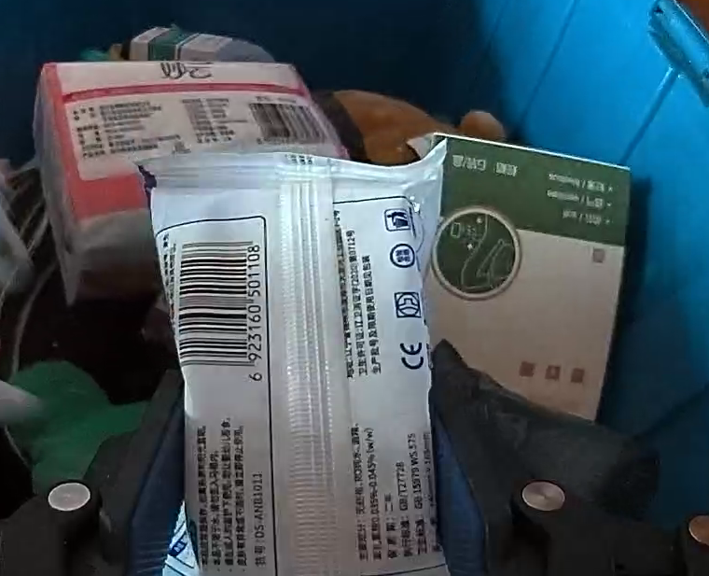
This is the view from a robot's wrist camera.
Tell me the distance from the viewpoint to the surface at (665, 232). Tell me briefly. Somewhere near 179 mm.
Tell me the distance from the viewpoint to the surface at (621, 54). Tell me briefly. Somewhere near 211 mm.
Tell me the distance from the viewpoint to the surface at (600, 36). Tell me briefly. Somewhere near 228 mm.
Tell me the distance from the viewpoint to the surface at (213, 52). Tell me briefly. Somewhere near 315 mm.
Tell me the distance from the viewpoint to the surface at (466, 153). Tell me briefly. Somewhere near 187 mm.
